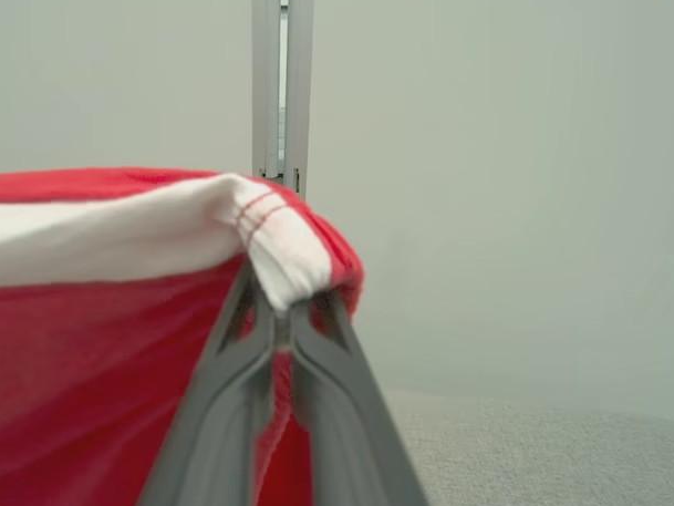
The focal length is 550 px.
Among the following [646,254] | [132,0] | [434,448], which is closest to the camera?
[434,448]

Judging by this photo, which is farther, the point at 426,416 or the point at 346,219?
the point at 346,219

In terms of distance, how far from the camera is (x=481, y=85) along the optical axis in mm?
685

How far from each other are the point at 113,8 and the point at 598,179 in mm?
647

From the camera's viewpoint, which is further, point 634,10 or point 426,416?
point 634,10

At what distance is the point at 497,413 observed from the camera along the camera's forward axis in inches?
18.41

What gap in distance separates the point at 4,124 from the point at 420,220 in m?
0.579

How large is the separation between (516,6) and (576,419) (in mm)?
462

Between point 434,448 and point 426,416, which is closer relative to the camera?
point 434,448

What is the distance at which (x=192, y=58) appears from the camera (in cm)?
66.1

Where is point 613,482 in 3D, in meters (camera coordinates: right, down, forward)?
(0.187, 0.156, 0.404)

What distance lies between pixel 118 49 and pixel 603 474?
0.667m

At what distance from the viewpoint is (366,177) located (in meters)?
0.723

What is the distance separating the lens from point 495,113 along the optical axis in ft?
2.283

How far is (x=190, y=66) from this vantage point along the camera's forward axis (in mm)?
665

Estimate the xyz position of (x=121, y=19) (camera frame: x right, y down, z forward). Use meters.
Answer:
(-0.271, -0.296, 0.641)

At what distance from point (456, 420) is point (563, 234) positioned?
389 mm

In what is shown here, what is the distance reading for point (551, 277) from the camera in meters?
0.767

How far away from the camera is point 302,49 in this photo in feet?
2.193

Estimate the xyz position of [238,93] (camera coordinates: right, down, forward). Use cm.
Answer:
(-12.6, -20.5, 67.9)

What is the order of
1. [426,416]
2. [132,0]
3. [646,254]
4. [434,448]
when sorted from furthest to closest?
1. [646,254]
2. [132,0]
3. [426,416]
4. [434,448]

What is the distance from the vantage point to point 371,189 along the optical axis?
72.8 cm

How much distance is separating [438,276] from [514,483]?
398 millimetres
